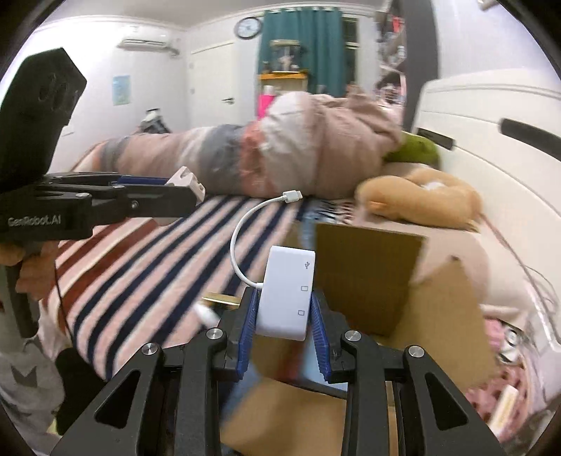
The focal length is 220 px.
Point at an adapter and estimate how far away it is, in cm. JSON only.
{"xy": [289, 273], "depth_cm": 11.4}
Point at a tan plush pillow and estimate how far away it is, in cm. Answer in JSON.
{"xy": [429, 196], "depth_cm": 38.7}
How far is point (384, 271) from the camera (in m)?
0.228
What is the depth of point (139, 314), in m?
0.315
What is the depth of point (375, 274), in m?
0.235
